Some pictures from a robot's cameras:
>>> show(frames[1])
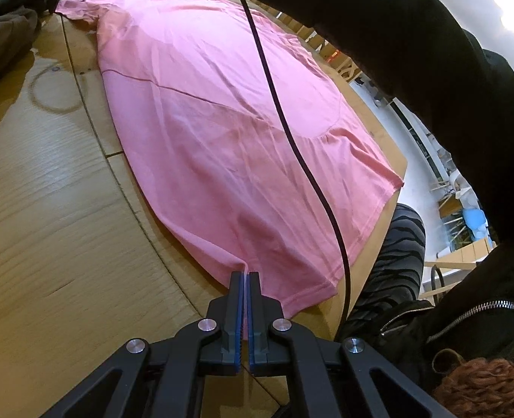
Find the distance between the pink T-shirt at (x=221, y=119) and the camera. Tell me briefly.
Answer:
Its depth is about 18.5 cm.
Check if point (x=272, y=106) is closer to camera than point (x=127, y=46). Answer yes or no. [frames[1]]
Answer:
no
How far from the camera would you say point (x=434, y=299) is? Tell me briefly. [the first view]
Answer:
Around 112.2 cm.
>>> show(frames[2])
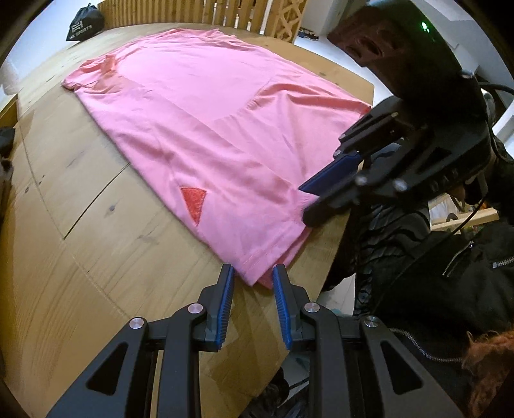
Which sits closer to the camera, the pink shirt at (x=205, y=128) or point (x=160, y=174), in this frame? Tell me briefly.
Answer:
Going with point (x=160, y=174).
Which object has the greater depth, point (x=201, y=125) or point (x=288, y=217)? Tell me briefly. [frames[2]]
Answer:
Point (x=201, y=125) is deeper.
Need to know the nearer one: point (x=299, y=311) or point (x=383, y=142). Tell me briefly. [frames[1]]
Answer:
Should be point (x=299, y=311).
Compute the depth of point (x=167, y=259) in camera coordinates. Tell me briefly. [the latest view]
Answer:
It's about 12.4 cm away.
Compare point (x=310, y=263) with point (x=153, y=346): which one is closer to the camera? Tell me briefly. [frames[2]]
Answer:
The closer one is point (x=153, y=346).
